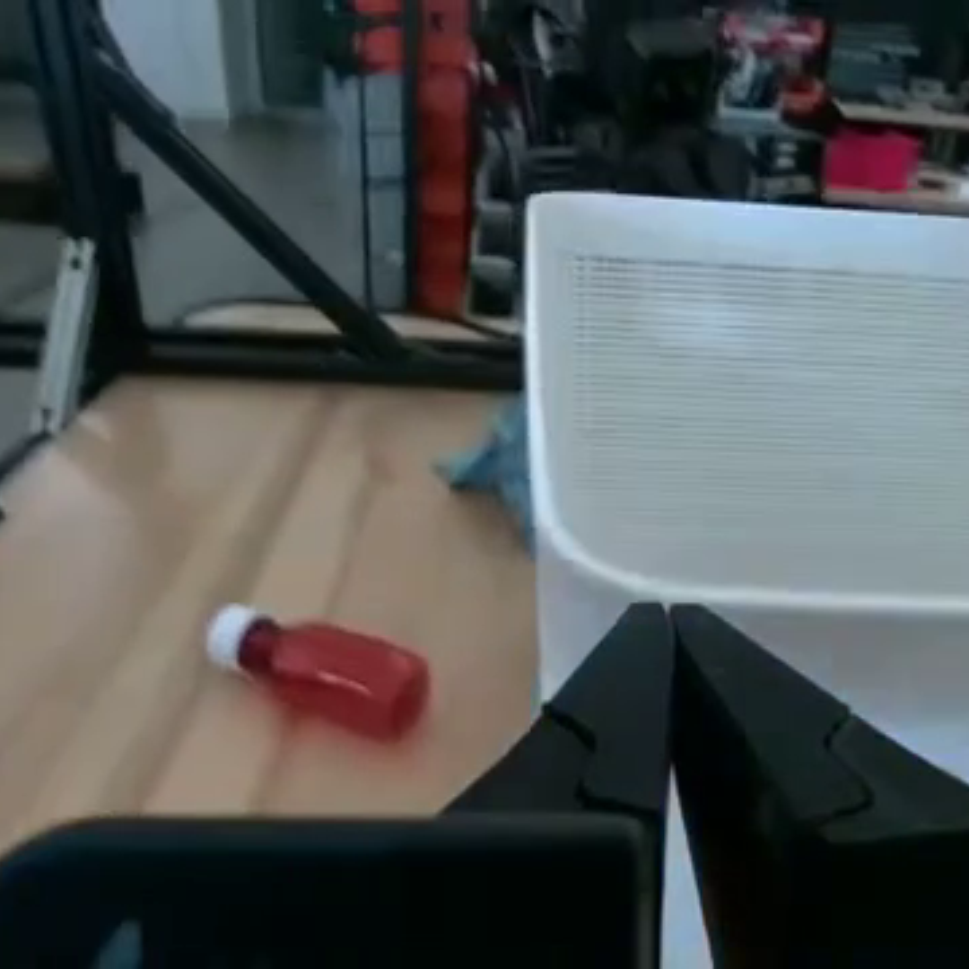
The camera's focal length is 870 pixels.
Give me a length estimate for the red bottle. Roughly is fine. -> I'd put the red bottle at 108 millimeters.
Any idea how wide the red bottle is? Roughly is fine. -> I'd put it at 39 millimeters.
